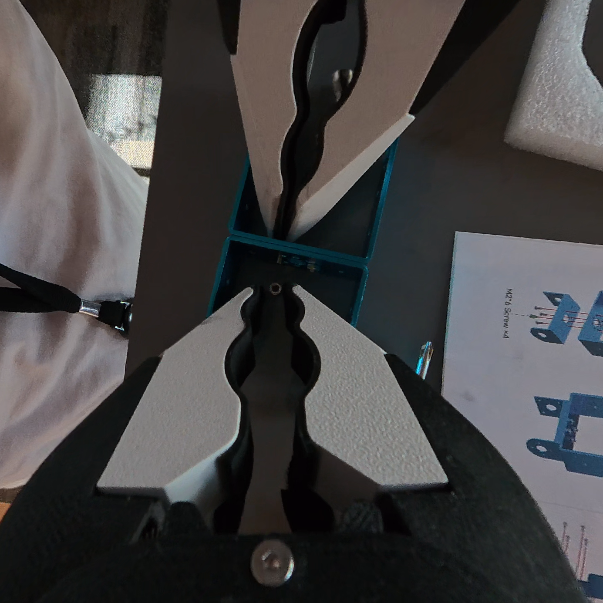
Seen from the camera, the spot at pixel column 38, row 448 lies at a depth of 8.5 in.
Along the camera's viewing axis, the spot at pixel column 476, row 439 is 2.9 in out.
Between the spot at pixel column 192, row 122 and the spot at pixel column 84, row 152, the one that lies farther from the camera is the spot at pixel column 84, row 152.
The spot at pixel column 558, row 198 sits 6.4 in from the camera.
The distance between the lens and the spot at pixel column 200, row 247 is 6.4 in.
From the lens, the spot at pixel column 491, row 281 is about 6.2 in away.
